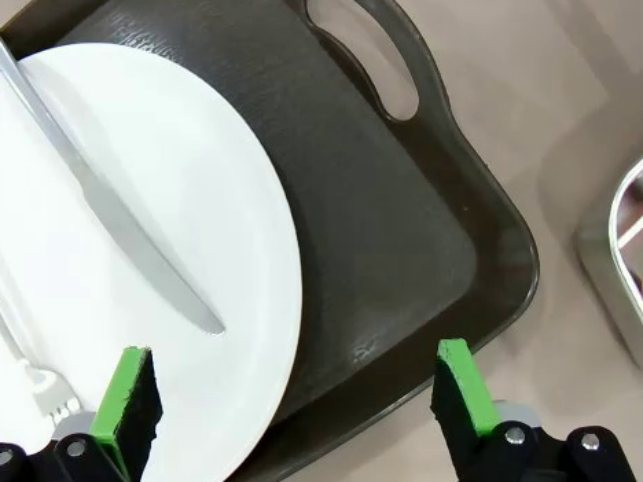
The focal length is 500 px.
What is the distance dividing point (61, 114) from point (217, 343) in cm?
14.3

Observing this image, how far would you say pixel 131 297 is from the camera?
9.13 inches

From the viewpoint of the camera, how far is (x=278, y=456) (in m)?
0.216

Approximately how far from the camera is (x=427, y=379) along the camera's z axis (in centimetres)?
20.6

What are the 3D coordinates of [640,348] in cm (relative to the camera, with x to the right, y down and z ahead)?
(15.6, 5.3, 20.5)

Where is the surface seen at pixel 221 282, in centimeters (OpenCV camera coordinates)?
(-4.6, 1.9, 22.7)

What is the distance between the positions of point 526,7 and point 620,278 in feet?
0.529

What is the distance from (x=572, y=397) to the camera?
0.761 ft

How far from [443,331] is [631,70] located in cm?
18.8

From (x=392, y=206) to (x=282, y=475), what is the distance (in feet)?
0.448

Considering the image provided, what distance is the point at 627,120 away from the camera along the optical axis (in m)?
0.239

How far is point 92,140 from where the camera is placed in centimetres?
22.9

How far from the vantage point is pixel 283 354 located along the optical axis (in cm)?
21.8

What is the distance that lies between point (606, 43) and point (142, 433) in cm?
29.6

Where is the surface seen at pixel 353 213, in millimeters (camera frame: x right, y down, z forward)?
(16, -13, 241)

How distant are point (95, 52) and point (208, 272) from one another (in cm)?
13.1

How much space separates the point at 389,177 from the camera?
241 millimetres

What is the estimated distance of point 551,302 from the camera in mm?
236
